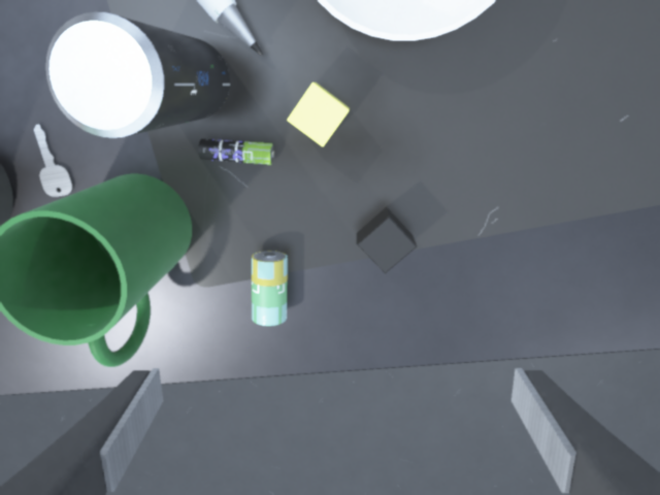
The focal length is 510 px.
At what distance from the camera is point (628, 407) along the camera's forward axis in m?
1.42

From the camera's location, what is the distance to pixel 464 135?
35.4 cm

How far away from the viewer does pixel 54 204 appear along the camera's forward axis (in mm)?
279

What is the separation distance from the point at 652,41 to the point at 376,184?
7.81 inches

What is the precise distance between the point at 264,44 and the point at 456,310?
0.781 feet

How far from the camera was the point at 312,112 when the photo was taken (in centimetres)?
32.7

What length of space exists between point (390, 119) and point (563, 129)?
0.12 m

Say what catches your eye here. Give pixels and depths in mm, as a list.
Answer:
- block [386,240]: 349 mm
- key [53,171]: 374 mm
- cube [318,113]: 327 mm
- mug [79,273]: 352 mm
- battery [269,288]: 368 mm
- can [132,75]: 223 mm

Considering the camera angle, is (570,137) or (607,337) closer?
(570,137)

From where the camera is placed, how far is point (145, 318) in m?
0.37

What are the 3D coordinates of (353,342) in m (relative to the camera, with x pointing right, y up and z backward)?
(0.018, -0.076, -0.408)

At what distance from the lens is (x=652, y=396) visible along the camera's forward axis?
1408 millimetres

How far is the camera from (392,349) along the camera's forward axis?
1.338 feet

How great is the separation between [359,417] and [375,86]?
50.25 inches

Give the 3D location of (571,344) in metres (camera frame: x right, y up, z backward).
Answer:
(0.188, -0.076, -0.399)

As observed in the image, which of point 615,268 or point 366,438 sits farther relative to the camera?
point 366,438

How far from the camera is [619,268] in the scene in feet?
1.24
